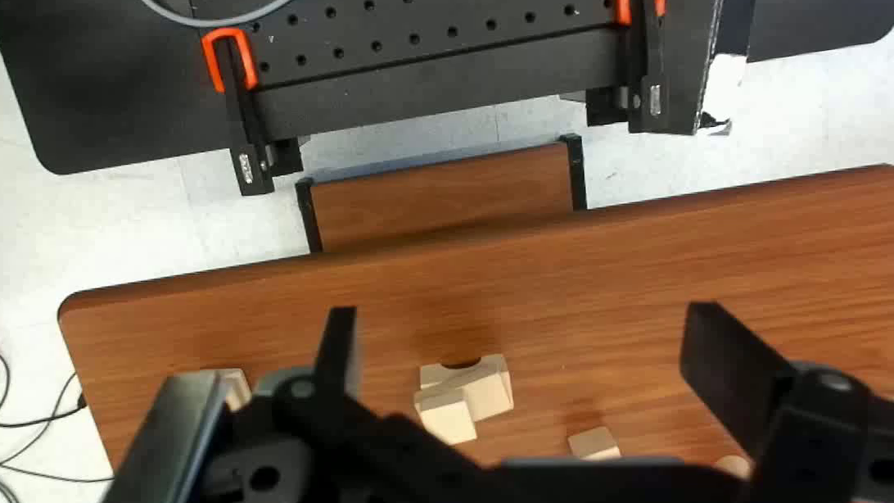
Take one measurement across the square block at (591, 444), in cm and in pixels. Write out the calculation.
Physical size ≈ 3.4 cm
Endpoints: (570, 449), (615, 440)
Size in the image = √((615 − 570)² + (449 − 440)²) = 46 px
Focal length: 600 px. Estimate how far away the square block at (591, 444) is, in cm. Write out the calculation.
Distance = focal length × physical size / size in the image = 600 × 3.4 / 46 = 44.3 cm
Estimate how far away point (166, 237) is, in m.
1.192
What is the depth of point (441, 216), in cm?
111.9
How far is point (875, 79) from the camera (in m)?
1.113
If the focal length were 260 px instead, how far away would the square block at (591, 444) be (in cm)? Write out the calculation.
Distance = focal length × physical size / size in the image = 260 × 3.4 / 46 = 19.2 cm
